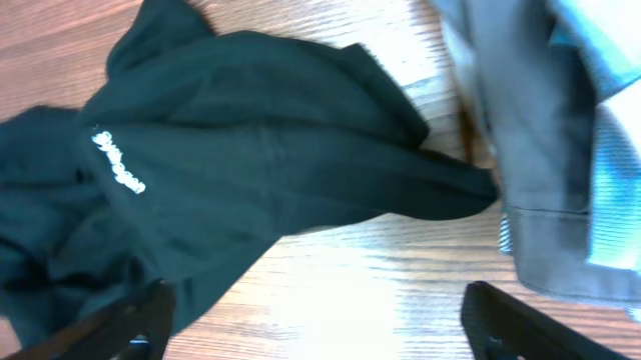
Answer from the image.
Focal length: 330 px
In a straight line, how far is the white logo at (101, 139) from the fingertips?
Estimated at 224 millimetres.
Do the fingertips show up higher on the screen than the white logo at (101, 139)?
No.
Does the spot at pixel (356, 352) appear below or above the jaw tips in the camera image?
In the camera image, the spot at pixel (356, 352) is below the jaw tips.
